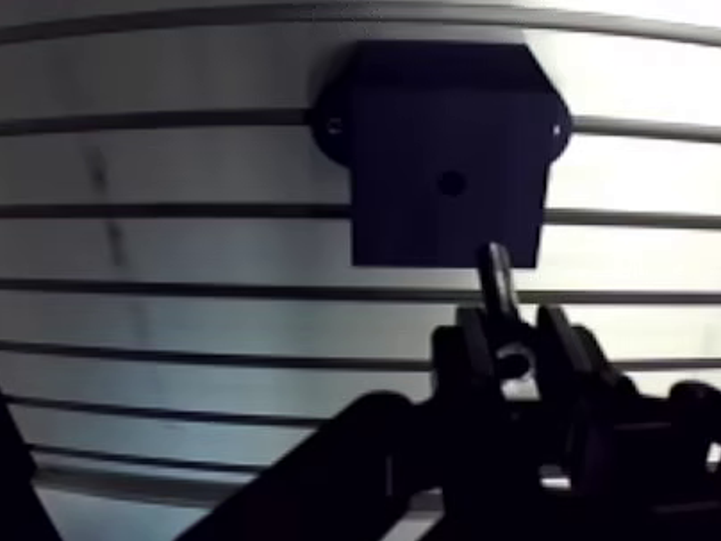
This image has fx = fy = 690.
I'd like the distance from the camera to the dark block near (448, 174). 25.3 centimetres.
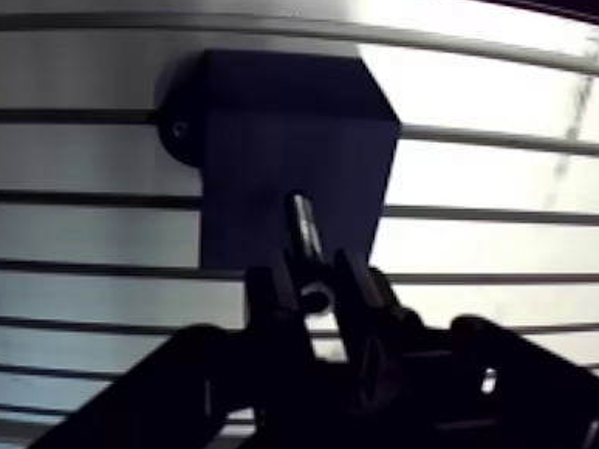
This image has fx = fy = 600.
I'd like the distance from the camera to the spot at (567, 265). 38.0 centimetres.
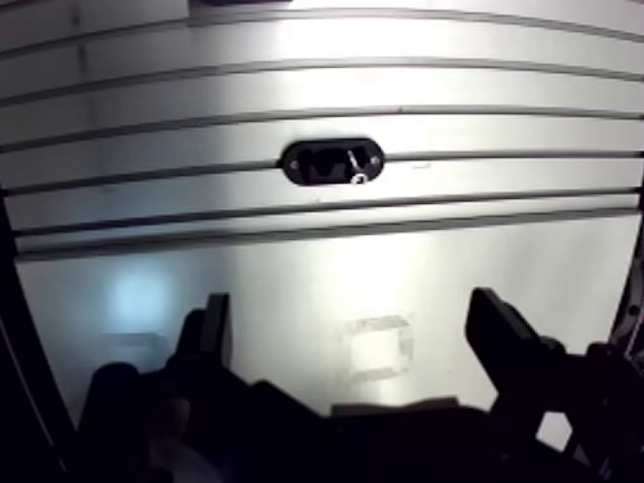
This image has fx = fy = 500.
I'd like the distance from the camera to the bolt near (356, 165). 47.8 centimetres.
